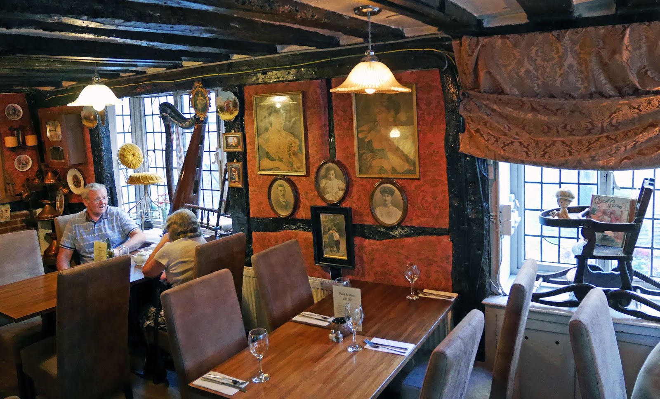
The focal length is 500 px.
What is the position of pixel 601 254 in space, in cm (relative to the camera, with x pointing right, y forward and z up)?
(155, 287, -32)

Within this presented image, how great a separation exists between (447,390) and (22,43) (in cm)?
302

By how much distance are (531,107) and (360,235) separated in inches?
56.9

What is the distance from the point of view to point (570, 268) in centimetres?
321

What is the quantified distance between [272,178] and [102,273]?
145 centimetres

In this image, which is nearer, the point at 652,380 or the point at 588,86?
the point at 652,380

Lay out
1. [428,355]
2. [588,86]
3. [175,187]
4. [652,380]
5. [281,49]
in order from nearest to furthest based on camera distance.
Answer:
1. [652,380]
2. [588,86]
3. [428,355]
4. [281,49]
5. [175,187]

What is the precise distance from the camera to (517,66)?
2.73m

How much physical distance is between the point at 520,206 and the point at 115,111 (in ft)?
15.3

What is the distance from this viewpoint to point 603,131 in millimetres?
2564

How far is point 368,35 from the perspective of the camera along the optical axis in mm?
3057

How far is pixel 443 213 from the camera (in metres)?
3.23

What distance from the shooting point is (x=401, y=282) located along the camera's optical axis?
11.3ft

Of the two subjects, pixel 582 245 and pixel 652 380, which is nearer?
pixel 652 380

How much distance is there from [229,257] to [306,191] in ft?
2.45

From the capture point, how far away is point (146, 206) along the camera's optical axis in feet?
18.7

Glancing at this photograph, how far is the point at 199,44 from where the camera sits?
3248 millimetres

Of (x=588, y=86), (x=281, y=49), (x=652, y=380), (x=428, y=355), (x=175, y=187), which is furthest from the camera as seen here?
(x=175, y=187)

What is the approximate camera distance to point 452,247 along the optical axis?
10.6 feet

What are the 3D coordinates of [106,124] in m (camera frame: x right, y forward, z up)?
(-2.51, 5.64, 0.84)

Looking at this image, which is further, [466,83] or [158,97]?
[158,97]

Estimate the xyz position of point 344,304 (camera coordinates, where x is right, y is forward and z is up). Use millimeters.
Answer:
(78, 2742, -574)

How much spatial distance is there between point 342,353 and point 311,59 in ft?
6.94
